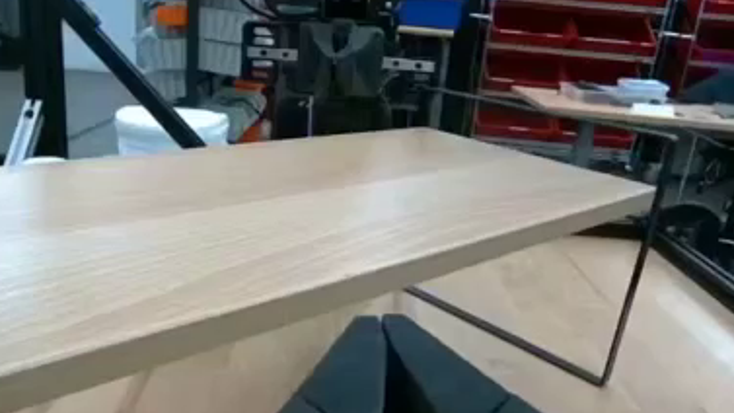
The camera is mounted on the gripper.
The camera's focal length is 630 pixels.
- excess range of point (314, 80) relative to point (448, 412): 18.5 inches
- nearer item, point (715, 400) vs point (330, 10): point (715, 400)
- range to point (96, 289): 7.7 inches
